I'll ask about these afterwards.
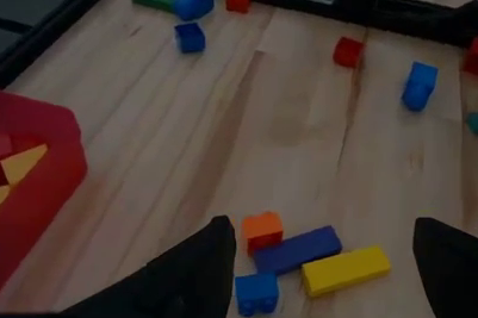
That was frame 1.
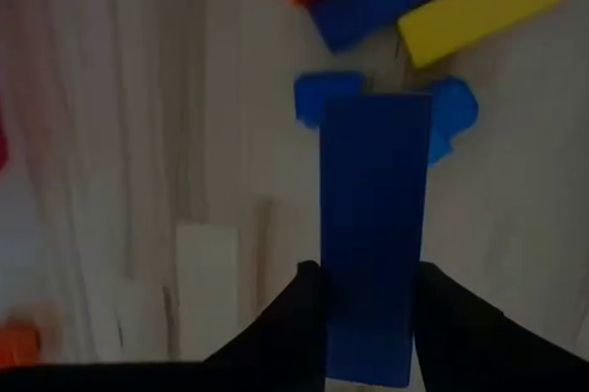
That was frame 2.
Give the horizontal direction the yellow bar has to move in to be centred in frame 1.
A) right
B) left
B
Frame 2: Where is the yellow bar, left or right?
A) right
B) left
A
